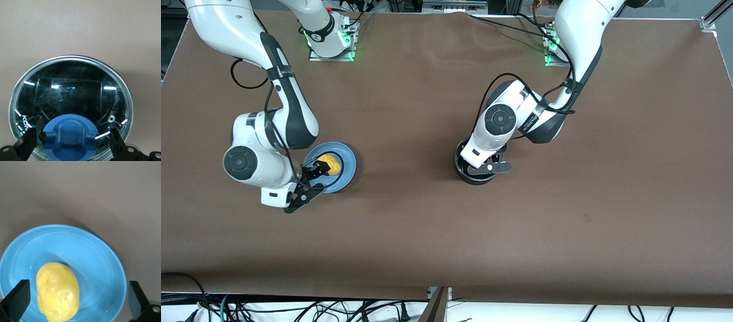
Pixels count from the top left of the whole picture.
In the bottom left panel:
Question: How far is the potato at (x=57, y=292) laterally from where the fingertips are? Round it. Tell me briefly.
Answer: The TCP must translate sideways to align with the potato at (x=57, y=292), by 0.03 m left.

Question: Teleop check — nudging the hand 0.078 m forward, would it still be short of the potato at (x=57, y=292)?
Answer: no

